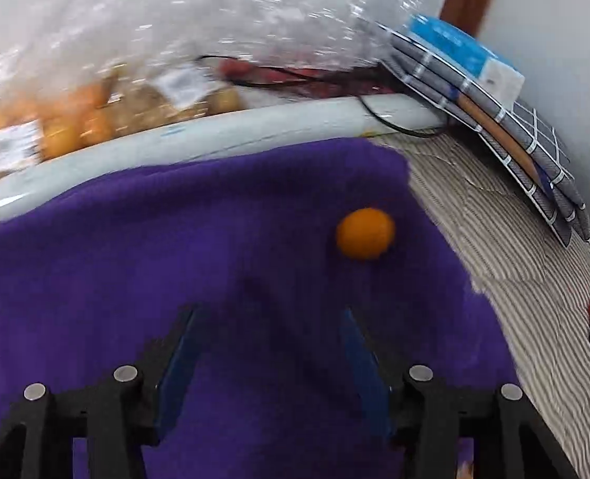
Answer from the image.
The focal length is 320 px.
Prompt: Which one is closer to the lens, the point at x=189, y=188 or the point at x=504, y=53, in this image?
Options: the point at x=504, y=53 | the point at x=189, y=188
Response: the point at x=189, y=188

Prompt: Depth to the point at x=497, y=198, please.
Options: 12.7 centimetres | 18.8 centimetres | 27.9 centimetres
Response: 27.9 centimetres

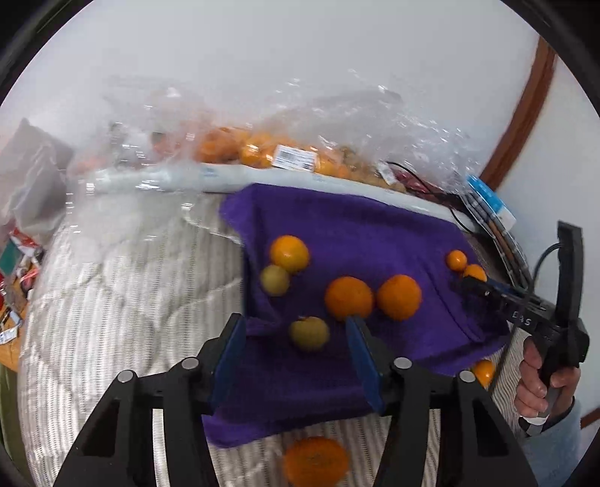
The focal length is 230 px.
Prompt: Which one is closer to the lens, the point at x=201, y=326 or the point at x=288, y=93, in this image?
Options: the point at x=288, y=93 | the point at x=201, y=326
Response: the point at x=201, y=326

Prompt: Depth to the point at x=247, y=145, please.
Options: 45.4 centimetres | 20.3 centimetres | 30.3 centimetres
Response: 30.3 centimetres

